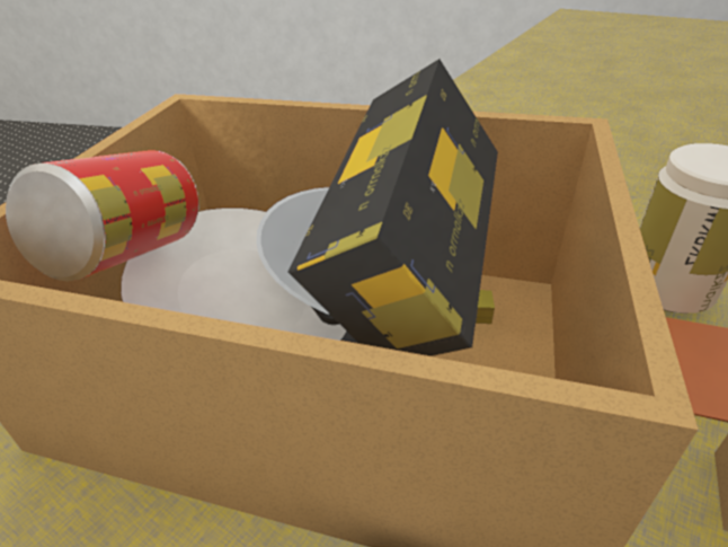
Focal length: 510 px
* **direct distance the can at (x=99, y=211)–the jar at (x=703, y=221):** 0.448 m
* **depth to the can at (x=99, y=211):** 0.296 m
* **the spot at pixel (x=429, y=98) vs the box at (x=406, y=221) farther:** The spot at pixel (x=429, y=98)
